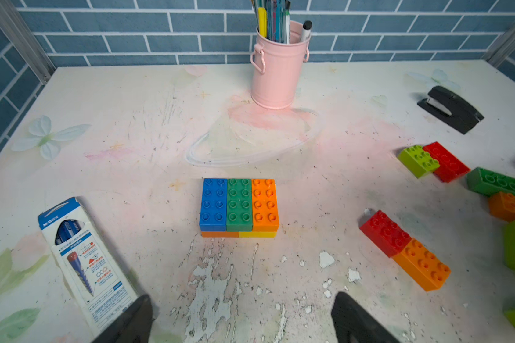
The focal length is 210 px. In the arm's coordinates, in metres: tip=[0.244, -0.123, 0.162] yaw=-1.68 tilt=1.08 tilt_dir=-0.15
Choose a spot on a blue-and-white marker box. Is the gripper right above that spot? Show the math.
Blue-and-white marker box: at (86, 262)
Going straight down, the gripper lands at: (232, 317)
Offset right in the image ~ -0.170 m
Offset up in the image ~ 0.050 m
Image right, in the arm's axes = (cos(yaw), sin(yaw)) = (cos(-1.68), sin(-1.68)) = (-0.109, -0.994)
Image up, in the arm's axes = (-sin(yaw), cos(yaw)) = (0.994, -0.109)
Move = offset right * image right + offset up * image up = -0.170 * (-0.109, -0.994) + 0.050 * (0.994, -0.109) = (0.068, 0.164) m
Target = tip + move = (0.244, -0.123) + (0.068, 0.164) = (0.312, 0.041) m
Length of the move = sqrt(0.068**2 + 0.164**2) = 0.178 m
Lined up (within 0.02 m)? 0.178 >= 0.02, so no
